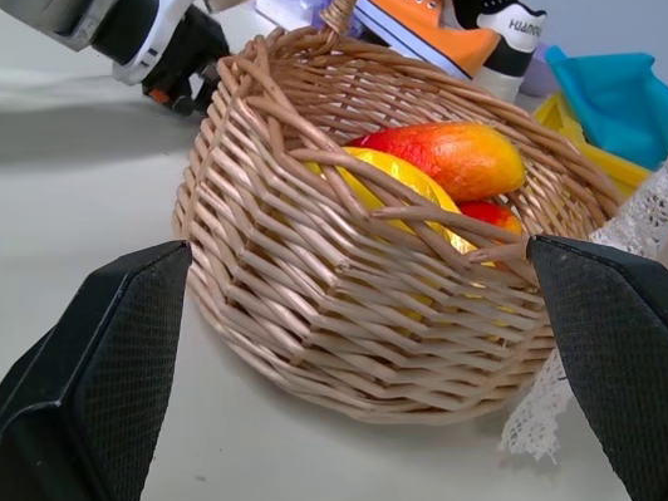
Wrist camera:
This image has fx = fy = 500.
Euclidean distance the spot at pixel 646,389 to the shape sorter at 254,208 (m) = Not in view.
nearer item, the spot at pixel 600,72 vs the basket at 295,300 = basket at 295,300
